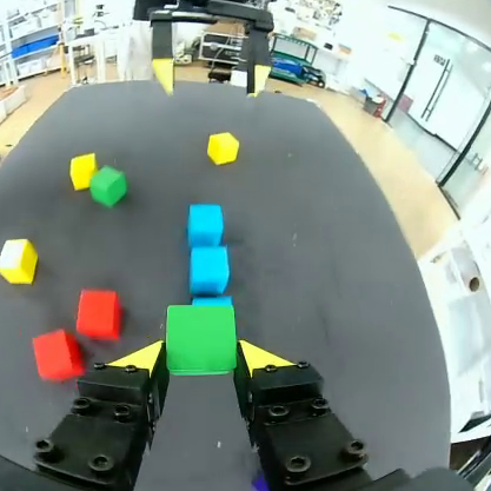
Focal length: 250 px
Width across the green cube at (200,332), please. 1.2 inches
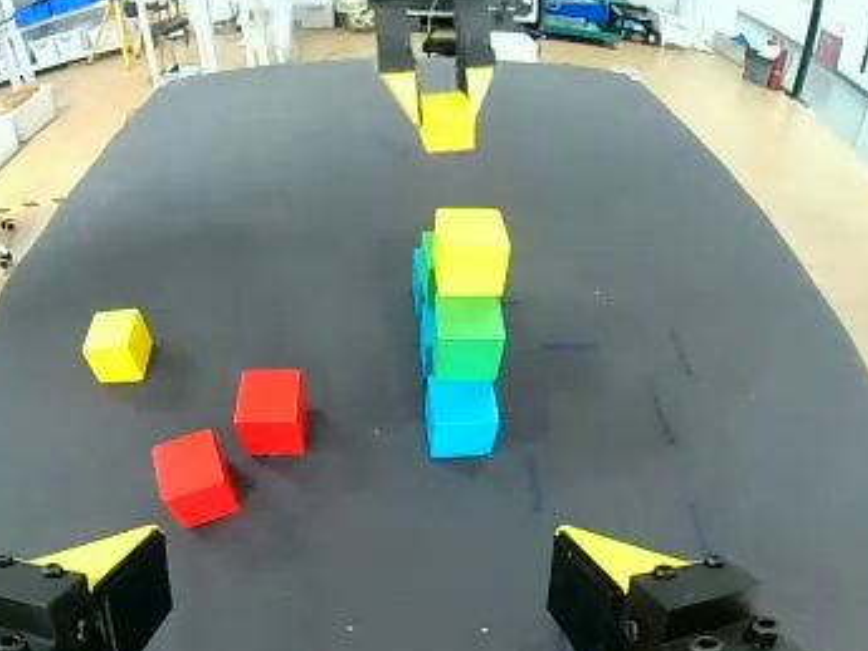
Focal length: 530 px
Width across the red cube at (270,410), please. 1.3 inches
